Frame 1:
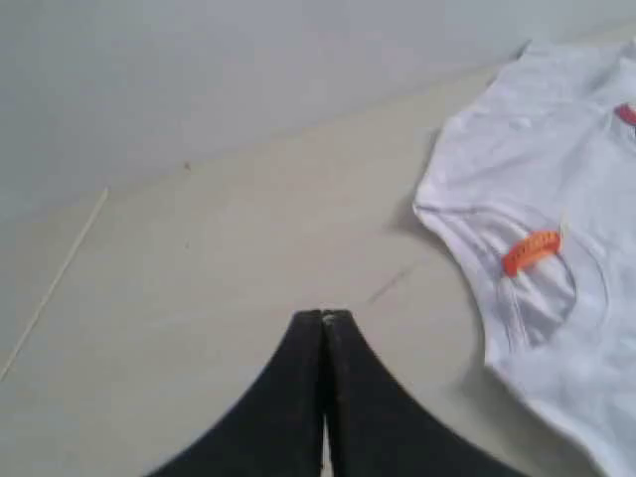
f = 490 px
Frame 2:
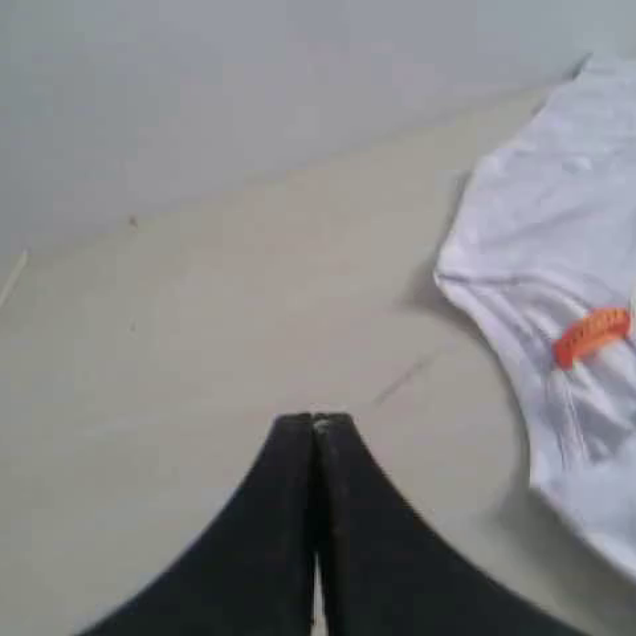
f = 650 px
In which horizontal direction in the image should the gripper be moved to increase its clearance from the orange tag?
left

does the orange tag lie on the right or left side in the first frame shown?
right

